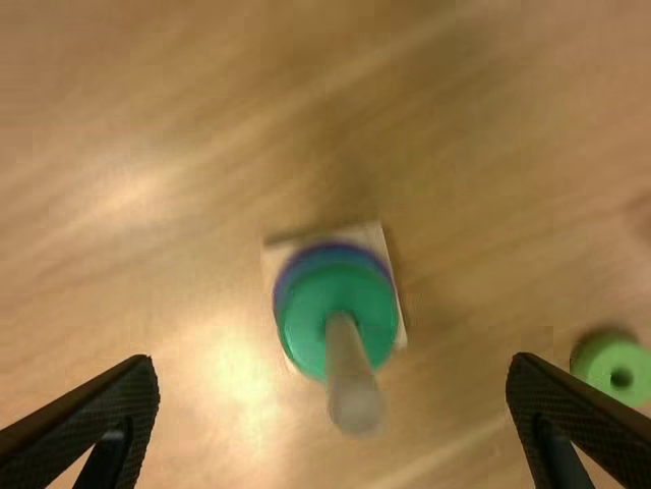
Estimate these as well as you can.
Of pixel (448, 261) and the peg at pixel (351, 372), the more distant from the viewpoint is pixel (448, 261).
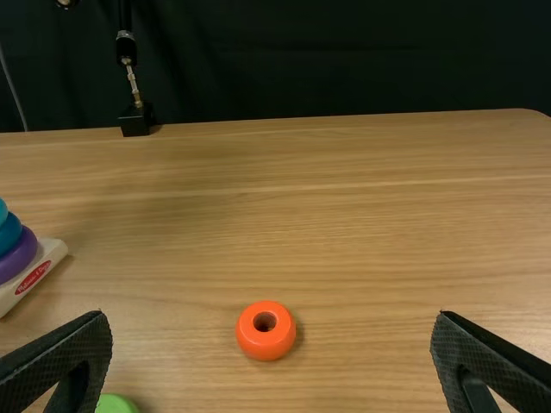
Of pixel (418, 324) and the dark curtain at pixel (345, 59), the more distant from the viewpoint is the dark curtain at pixel (345, 59).
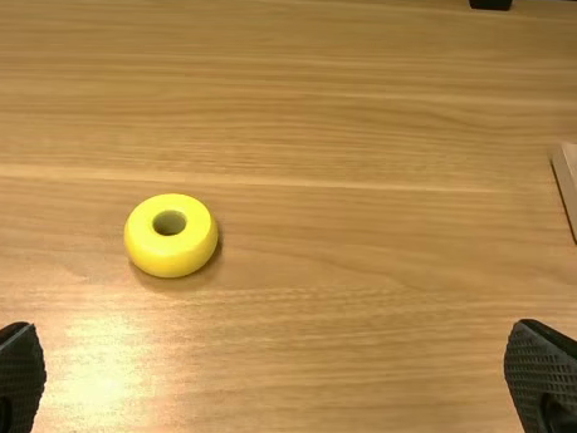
Of pixel (314, 422) and pixel (518, 222), the more distant from the viewpoint is pixel (518, 222).
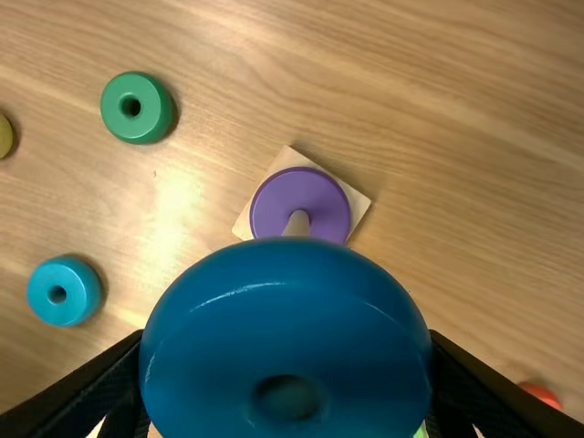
Of pixel (203, 112) and pixel (416, 336), the more distant from the viewpoint is pixel (203, 112).
